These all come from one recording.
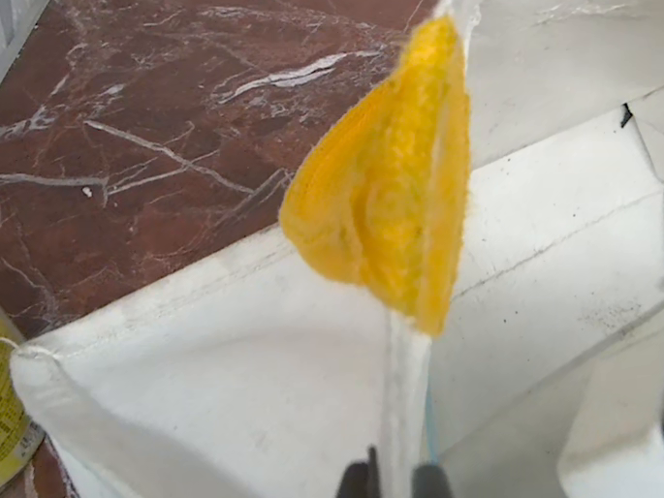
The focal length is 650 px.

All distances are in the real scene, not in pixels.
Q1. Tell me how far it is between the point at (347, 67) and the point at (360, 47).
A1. 22 millimeters

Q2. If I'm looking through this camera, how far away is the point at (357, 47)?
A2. 483 millimeters

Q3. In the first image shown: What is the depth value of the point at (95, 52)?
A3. 508 millimeters

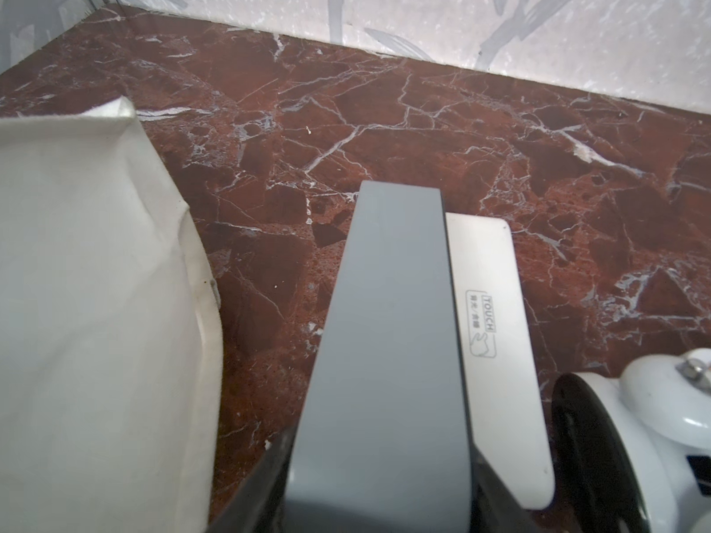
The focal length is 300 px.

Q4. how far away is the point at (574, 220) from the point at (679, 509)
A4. 209 millimeters

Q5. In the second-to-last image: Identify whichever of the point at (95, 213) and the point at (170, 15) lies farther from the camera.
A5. the point at (170, 15)

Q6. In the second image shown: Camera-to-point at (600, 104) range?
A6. 321 millimeters

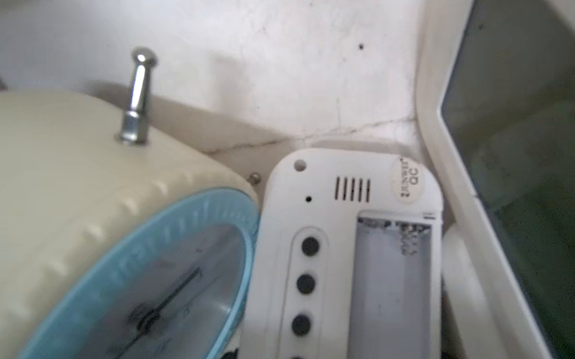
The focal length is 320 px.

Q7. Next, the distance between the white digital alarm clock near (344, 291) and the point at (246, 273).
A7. 30 millimeters

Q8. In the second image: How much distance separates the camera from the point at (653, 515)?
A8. 98 millimeters

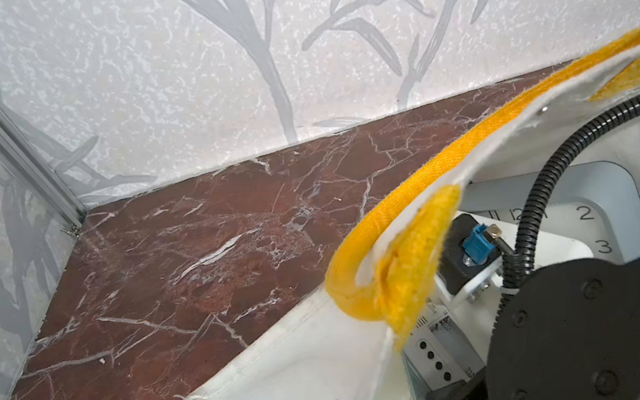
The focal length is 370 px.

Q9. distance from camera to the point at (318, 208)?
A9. 507 millimeters

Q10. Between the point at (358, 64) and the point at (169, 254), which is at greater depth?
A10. the point at (358, 64)

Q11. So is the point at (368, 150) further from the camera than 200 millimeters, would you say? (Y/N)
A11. Y

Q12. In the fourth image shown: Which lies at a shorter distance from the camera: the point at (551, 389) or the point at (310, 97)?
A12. the point at (551, 389)

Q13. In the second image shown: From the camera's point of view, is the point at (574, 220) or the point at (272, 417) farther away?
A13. the point at (574, 220)

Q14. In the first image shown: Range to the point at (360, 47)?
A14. 483 millimeters

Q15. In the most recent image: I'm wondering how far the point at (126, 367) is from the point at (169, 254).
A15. 147 millimeters

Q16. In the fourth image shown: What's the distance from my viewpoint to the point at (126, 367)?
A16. 403 millimeters

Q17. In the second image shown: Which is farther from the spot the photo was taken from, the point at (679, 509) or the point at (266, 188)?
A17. the point at (266, 188)

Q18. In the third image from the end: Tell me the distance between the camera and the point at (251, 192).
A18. 281 millimeters

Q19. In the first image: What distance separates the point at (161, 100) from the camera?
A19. 473 millimeters

